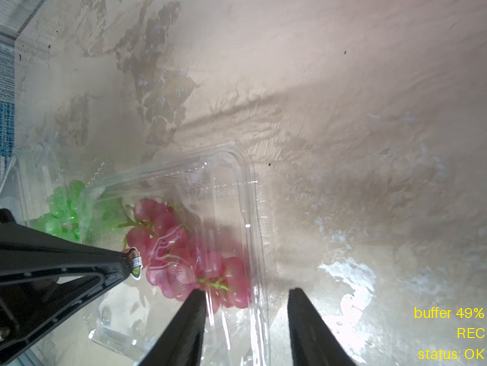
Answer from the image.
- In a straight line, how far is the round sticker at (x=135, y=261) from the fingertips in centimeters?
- 11.0 cm
